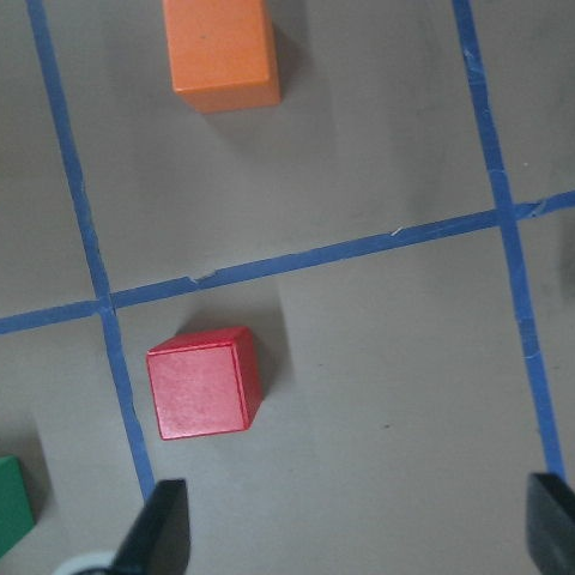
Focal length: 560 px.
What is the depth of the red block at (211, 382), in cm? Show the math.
Real size ≈ 5.9 cm
Edges: (153, 391), (257, 376)
Size in pixels = √((257 - 153)² + (391 - 376)²) = 105 px
Distance = focal length · real size / size in pixels = 560 · 5.9 / 105 = 31.5 cm
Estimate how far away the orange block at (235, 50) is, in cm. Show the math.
Real size ≈ 5.1 cm
Edges: (170, 58), (273, 46)
Size in pixels = √((273 - 170)² + (58 - 46)²) = 104 px
Distance = focal length · real size / size in pixels = 560 · 5.1 / 104 = 27.5 cm
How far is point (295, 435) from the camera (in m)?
0.341
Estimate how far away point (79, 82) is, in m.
0.329
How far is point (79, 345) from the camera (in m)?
0.343
